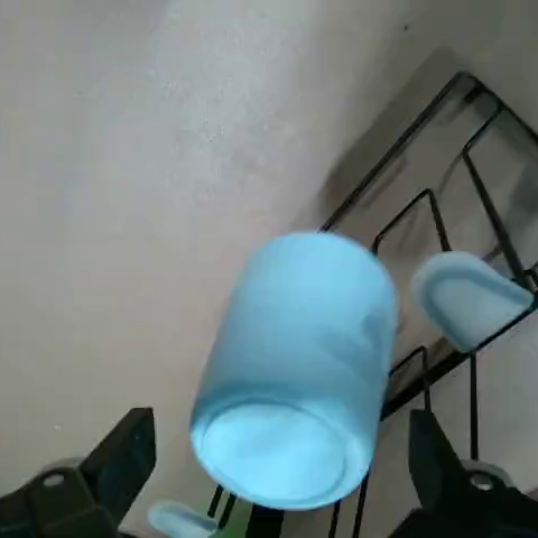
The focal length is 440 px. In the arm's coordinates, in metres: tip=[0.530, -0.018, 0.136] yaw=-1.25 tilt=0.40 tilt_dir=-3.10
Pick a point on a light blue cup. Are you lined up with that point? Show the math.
Light blue cup: at (295, 369)
Going straight down, the gripper lands at: (284, 416)
Offset right in the picture ≈ 0.006 m
Offset up in the picture ≈ 0.035 m
Picture right, in the arm's axes = (cos(yaw), sin(yaw)) = (cos(-1.25), sin(-1.25)) = (0.315, -0.949)
Picture up, in the arm's axes = (-sin(yaw), cos(yaw)) = (0.949, 0.315)
Move = offset right · picture right + offset up · picture up = 0.006 · (0.315, -0.949) + 0.035 · (0.949, 0.315) = (0.035, 0.005) m
Goal = tip + move = (0.530, -0.018) + (0.035, 0.005) = (0.565, -0.013) m
Length of the move = √(0.035² + 0.005²) = 0.035 m
Lined up (within 0.02 m)? 0.035 ≥ 0.02, so no
